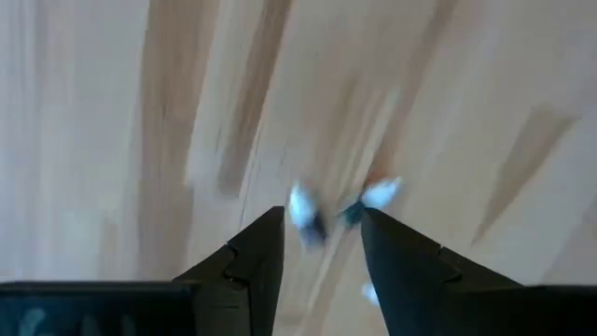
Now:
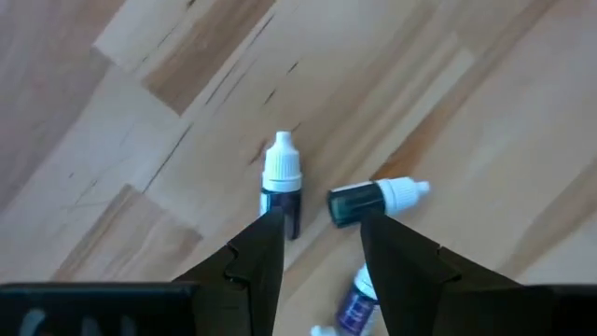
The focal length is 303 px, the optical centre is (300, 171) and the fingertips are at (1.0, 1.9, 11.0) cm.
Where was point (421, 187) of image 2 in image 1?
[397, 181]
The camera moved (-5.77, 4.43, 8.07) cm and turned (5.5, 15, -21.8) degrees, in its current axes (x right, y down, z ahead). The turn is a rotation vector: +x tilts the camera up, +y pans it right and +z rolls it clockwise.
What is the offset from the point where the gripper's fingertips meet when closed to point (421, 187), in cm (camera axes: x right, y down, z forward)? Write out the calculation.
Same point in image 1: (397, 181)
Lens distortion: small
Corrected for the turn = (397, 181) rotated by (-5.5, -15, 21.8) degrees = (301, 228)
Shift in x = 301 - 421 = -120 px
Pixels from centre = 301 - 300 = 1 px
Depth = (focal length * move right - pixels from centre * move ahead) / shift = (303 * (-5.77) - 1 * 8.07) / (-120) = (-1748.31 - 8.07) / (-120) = -1756.38 / (-120) = 14.6 cm
Right of the camera = (x - centre x) * depth / focal length = (421 - 300) * 14.6 / 303 = 5.8 cm
Down from the camera = (y - centre y) * depth / focal length = (187 - 171) * 14.6 / 303 = 0.8 cm
From the fingertips = (right, down, depth) - fingertips = (5.8, 0.8, 14.6) - (1.0, 1.9, 11.0) = (4.8, -1.1, 3.6) cm
If I closed now, would that point be between the fingertips? no
